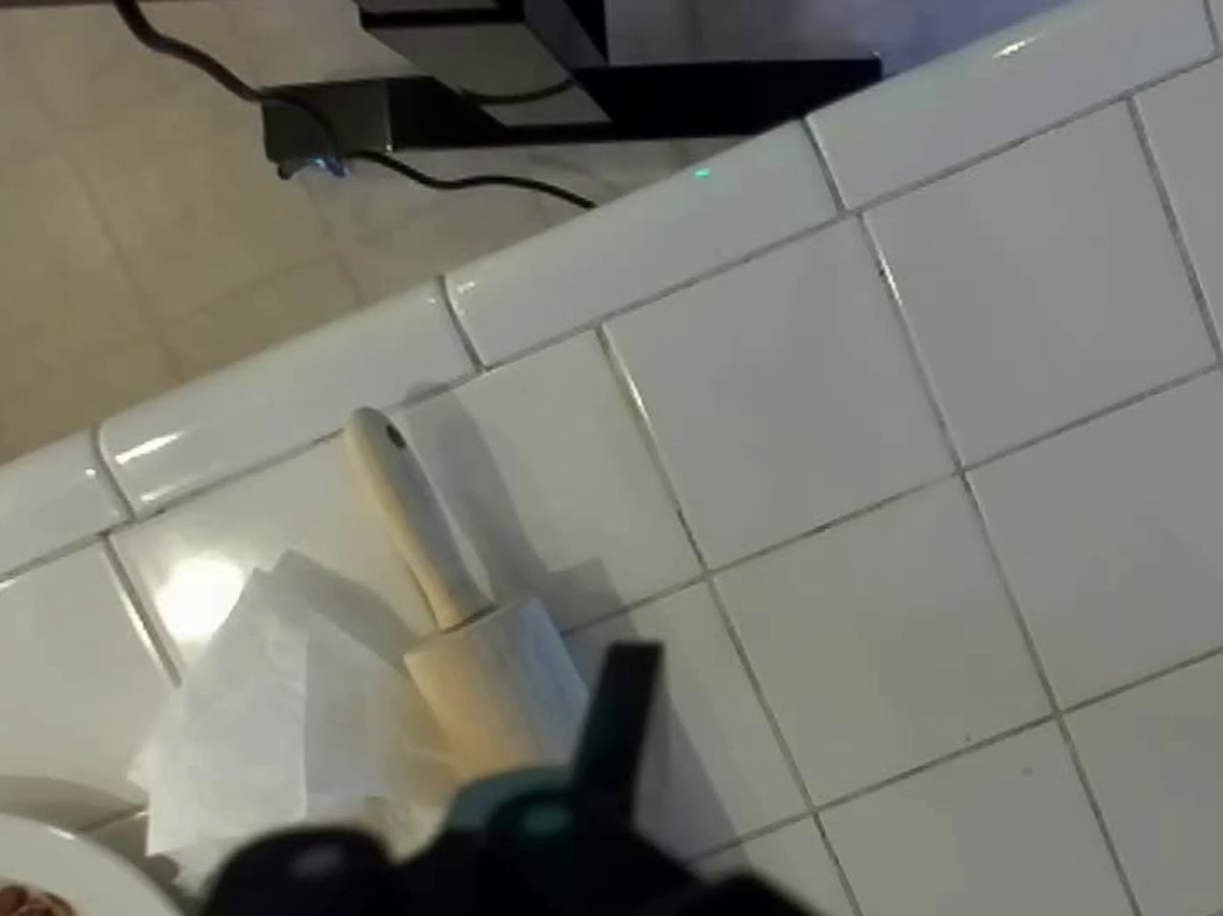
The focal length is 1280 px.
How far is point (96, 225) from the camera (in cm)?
134.6
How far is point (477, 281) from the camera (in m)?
0.510
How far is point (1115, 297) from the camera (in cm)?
51.0
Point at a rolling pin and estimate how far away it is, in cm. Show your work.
Position in the image: (494, 670)
Endpoints: (379, 414), (534, 765)
Size in the image = √((534 − 379)² + (765 − 414)²) = 384 px
True size ≈ 14.7 cm
Distance from the camera = focal length × true size / size in the image = 1280 × 14.7 / 384 = 49.0 cm
